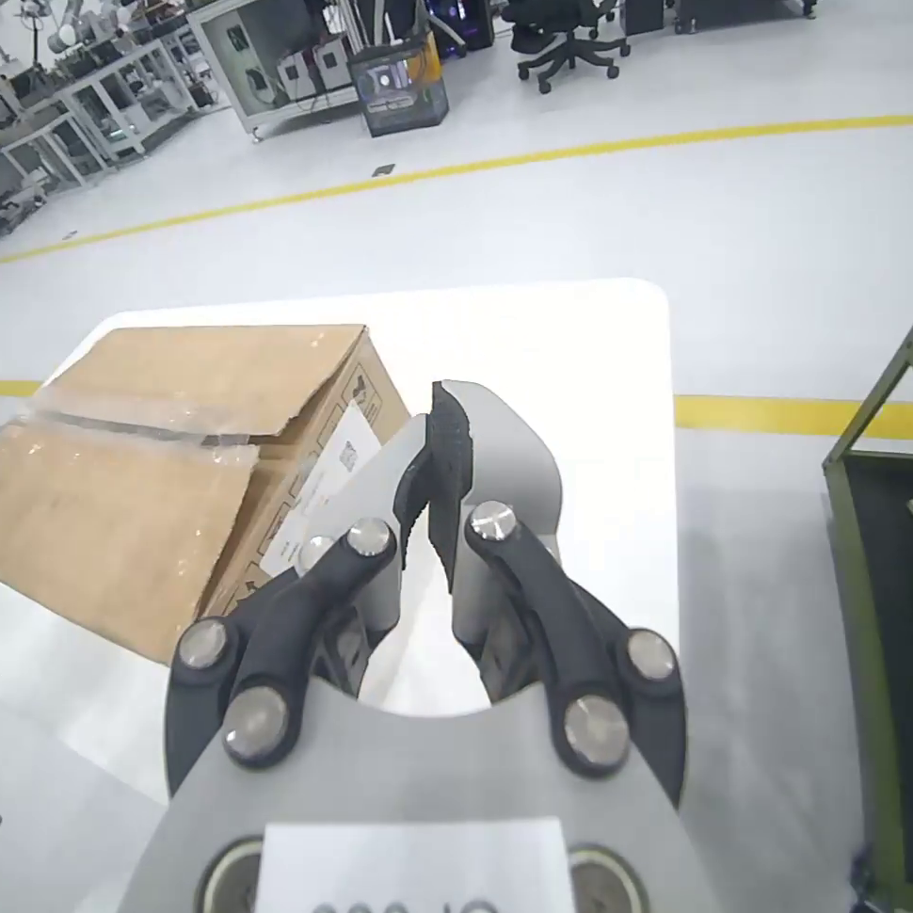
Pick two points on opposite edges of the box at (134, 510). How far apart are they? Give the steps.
Actual size ≈ 23.6 cm
Edge pixels: (56, 611), (281, 325)
Apparent size = sqrt((281 - 56)^2 + (611 - 325)^2) = 364 px
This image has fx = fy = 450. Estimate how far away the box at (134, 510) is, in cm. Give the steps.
Depth = focal length * actual size / apparent size = 450 * 23.6 / 364 = 29.2 cm
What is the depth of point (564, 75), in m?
2.598
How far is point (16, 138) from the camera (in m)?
3.632
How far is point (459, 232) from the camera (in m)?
1.853
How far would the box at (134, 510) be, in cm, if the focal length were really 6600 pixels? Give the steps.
Depth = focal length * actual size / apparent size = 6600 * 23.6 / 364 = 427.9 cm
